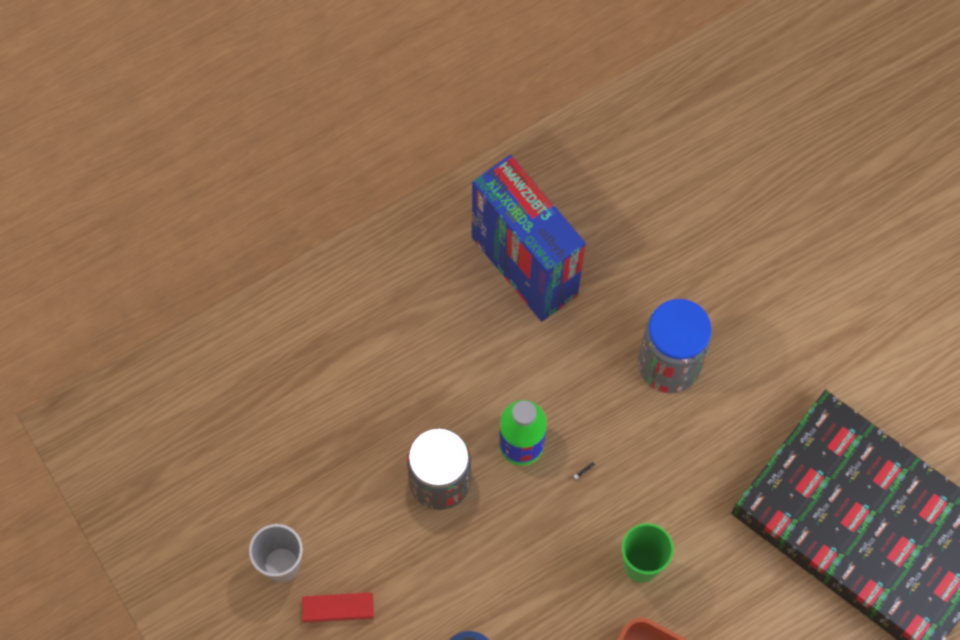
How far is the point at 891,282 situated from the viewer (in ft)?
8.996

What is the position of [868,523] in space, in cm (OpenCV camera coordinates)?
(50.4, 26.4, 256.9)

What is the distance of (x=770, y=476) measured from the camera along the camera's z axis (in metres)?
2.589

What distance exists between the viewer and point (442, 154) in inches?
148.28

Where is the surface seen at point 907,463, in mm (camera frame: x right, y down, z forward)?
(560, 188, 2596)

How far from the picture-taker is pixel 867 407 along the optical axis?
2.680 m

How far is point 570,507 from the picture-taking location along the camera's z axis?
2.630 m

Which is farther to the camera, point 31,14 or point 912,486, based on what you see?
point 31,14

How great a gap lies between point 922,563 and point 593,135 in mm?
754

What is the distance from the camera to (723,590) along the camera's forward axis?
8.509ft

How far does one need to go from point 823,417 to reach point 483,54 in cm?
145.1

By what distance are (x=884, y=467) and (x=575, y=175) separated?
1.950 feet

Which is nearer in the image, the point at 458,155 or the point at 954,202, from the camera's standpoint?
the point at 954,202

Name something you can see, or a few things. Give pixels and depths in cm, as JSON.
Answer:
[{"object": "bottle", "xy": [522, 432], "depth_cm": 254.1}, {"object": "jar", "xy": [674, 345], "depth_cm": 254.9}]

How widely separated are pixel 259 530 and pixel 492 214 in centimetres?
50.8

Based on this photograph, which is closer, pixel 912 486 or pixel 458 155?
pixel 912 486

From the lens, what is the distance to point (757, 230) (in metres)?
2.767

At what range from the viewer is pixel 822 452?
260.1 cm
